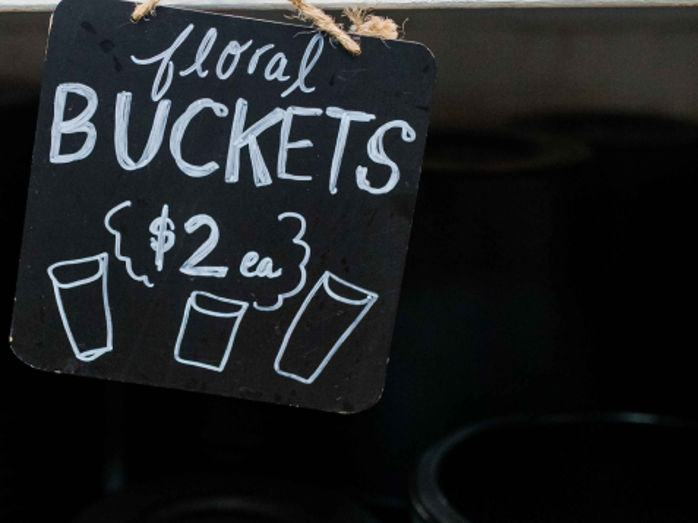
### Can you tell how far the chalkboard sign at (x=220, y=204) is from the camera (inches)?
24.5

### Can you tell how far pixel (x=321, y=362) is from the camera (inches)?
24.9

### Can you tell how far pixel (x=287, y=276) is from the camera (inches)?
24.7

### Can you tell how far pixel (x=616, y=510) is from the camera (inches)?
28.8

